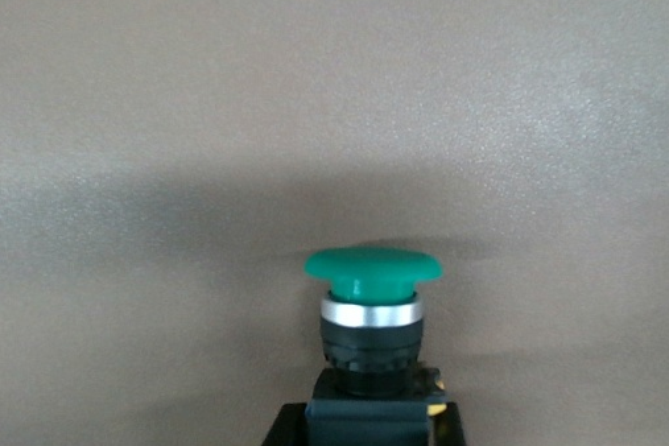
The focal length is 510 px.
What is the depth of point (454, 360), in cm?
16.5
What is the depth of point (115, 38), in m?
0.150
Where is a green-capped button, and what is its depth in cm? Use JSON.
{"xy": [366, 275], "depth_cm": 13.4}
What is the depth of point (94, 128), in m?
0.154
